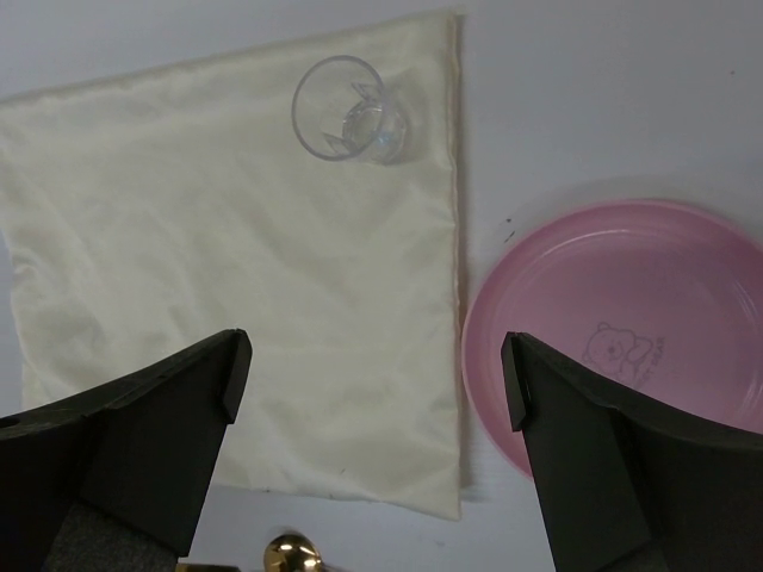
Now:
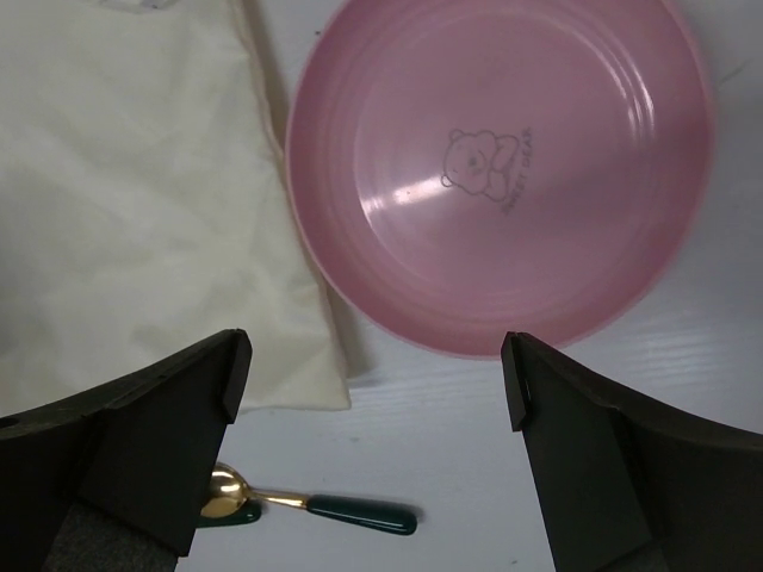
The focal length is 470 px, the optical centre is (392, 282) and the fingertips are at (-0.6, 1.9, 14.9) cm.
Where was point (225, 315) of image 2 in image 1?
[359, 410]
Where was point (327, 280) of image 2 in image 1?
[471, 412]
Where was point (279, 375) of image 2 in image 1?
[404, 479]
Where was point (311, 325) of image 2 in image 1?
[445, 443]
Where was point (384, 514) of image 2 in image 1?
out of view
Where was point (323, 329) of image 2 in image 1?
[455, 449]
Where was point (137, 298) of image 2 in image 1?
[279, 374]
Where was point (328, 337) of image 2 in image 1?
[457, 457]
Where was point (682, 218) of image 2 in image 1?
out of view
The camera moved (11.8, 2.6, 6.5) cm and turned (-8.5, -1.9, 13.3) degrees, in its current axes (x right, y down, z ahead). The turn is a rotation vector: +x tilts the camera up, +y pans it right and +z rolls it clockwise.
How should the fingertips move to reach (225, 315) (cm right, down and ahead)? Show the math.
Match in image 1: (359, 410)
Lens distortion: small
Without the rotation = (359, 410) rotated by (8.5, 1.9, -13.3) degrees = (397, 340)
Disparity in x = 397 - 225 = 172 px
Pixels from centre = 397 - 392 = 5 px
Depth = (focal length × move right - pixels from centre × move ahead) / disparity = (470 × 11.8 - 5 × 6.5) / 172 = (5546 - 32.5) / 172 = 5513.5 / 172 = 32.1 cm
Right of the camera = (x - centre x) × depth / focal length = (225 - 392) × 32.1 / 470 = -11.4 cm
Down from the camera = (y - centre y) × depth / focal length = (315 - 282) × 32.1 / 470 = 2.3 cm
Offset = (right, down, depth) - fingertips = (-11.4, 2.3, 32.1) - (-0.6, 1.9, 14.9) = (-10.8, 0.4, 17.2) cm
Between the fingers? no
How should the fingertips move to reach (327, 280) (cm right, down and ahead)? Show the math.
Match in image 1: (471, 412)
Lens distortion: small
Without the rotation = (471, 412) rotated by (8.5, 1.9, -13.3) degrees = (504, 318)
Disparity in x = 504 - 327 = 177 px
Pixels from centre = 504 - 392 = 112 px
Depth = (focal length × move right - pixels from centre × move ahead) / disparity = (470 × 11.8 - 112 × 6.5) / 177 = (5546 - 728) / 177 = 4818 / 177 = 27.2 cm
Right of the camera = (x - centre x) × depth / focal length = (327 - 392) × 27.2 / 470 = -3.8 cm
Down from the camera = (y - centre y) × depth / focal length = (280 - 282) × 27.2 / 470 = -0.1 cm
Offset = (right, down, depth) - fingertips = (-3.8, -0.1, 27.2) - (-0.6, 1.9, 14.9) = (-3.2, -2.0, 12.3) cm
Between the fingers? no
